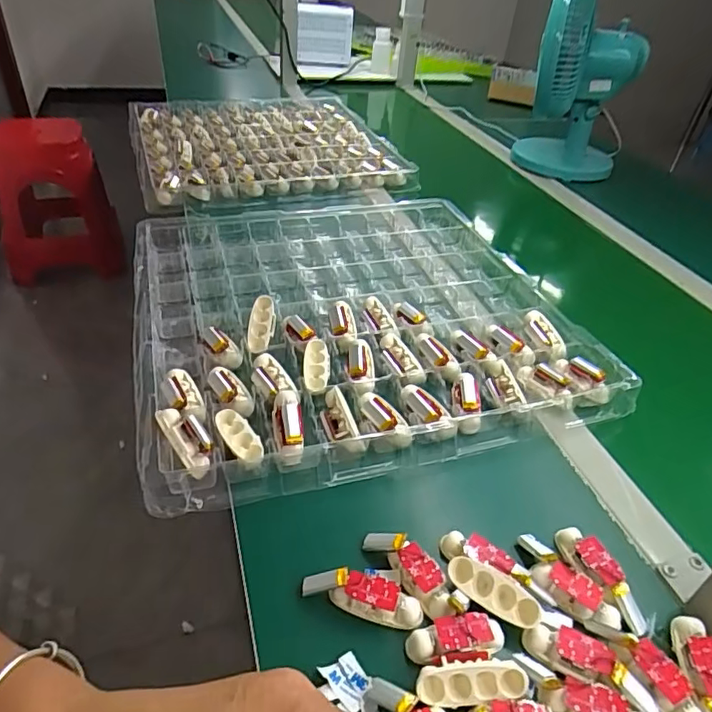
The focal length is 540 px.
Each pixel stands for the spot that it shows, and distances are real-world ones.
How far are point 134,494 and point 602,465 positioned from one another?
3.459 feet

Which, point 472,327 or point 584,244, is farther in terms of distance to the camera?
point 584,244

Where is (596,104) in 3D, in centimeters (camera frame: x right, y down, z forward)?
(45.7, -47.8, 102.4)

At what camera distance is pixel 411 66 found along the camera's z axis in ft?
5.211

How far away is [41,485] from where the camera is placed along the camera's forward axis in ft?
4.510

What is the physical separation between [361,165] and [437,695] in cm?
84.9

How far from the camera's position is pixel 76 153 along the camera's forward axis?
6.061 ft

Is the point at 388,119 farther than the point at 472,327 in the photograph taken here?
Yes

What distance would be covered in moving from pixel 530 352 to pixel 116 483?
1.053 metres

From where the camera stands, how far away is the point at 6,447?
1.462 m

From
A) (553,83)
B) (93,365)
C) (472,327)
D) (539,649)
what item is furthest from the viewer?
(93,365)

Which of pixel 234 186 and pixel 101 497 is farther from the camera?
pixel 101 497

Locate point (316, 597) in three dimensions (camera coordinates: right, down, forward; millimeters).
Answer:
(-28, 170, 379)

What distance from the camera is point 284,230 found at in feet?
2.626

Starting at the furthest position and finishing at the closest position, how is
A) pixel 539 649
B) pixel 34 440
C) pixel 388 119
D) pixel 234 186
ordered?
pixel 388 119 > pixel 34 440 > pixel 234 186 > pixel 539 649

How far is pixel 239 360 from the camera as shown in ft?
1.796

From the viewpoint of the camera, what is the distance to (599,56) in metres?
0.957

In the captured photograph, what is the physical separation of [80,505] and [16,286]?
3.535ft

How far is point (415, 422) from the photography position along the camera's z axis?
1.590 feet

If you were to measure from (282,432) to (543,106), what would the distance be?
0.885m

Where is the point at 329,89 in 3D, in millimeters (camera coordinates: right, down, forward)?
(-76, -754, 1520)

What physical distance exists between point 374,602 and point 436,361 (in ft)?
0.835

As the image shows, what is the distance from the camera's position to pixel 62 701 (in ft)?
0.703
